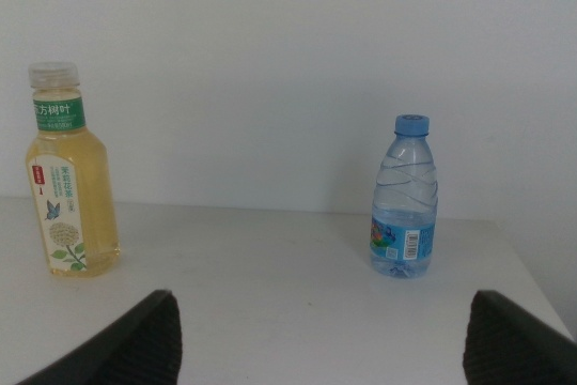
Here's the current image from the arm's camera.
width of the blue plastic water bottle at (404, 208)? ~6.1 centimeters
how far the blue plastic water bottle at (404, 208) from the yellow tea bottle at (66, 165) ~31.8 centimeters
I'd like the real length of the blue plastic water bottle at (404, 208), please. ~16.6 centimeters
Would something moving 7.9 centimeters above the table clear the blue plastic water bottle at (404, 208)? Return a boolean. false
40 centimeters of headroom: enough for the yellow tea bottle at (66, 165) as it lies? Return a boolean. true
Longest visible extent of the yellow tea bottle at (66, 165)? ~20.7 centimeters
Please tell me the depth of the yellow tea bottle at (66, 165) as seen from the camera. ~44.1 centimeters
